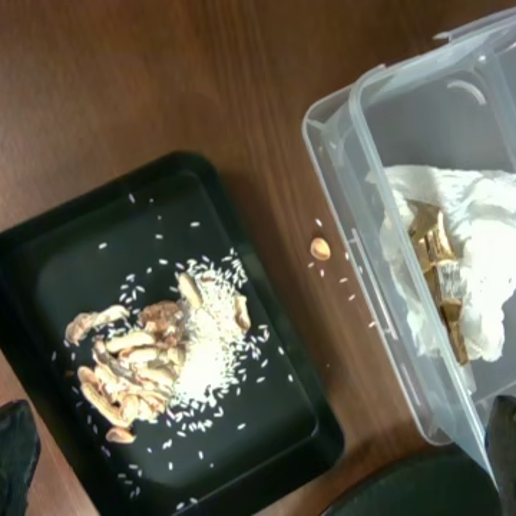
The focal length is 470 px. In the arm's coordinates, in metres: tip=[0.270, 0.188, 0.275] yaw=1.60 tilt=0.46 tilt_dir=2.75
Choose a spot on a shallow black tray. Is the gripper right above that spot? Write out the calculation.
Shallow black tray: pixel (40, 273)
Spot straight below the gripper: (195, 289)
Error right in the image ~ -0.117 m
Error up in the image ~ 0.012 m
Image right, in the arm's axes = (cos(yaw), sin(yaw)) = (cos(1.60), sin(1.60)) = (-0.029, 1.000)
Image up, in the arm's axes = (-sin(yaw), cos(yaw)) = (-1.000, -0.029)
Move = error right * image right + error up * image up = -0.117 * (-0.029, 1.000) + 0.012 * (-1.000, -0.029) = (-0.009, -0.117) m
Goal = tip + move = (0.270, 0.188) + (-0.009, -0.117) = (0.261, 0.071) m
Distance to move = sqrt((-0.009)**2 + (-0.117)**2) = 0.117 m
Lined up (within 0.02 m)? 0.117 >= 0.02, so no
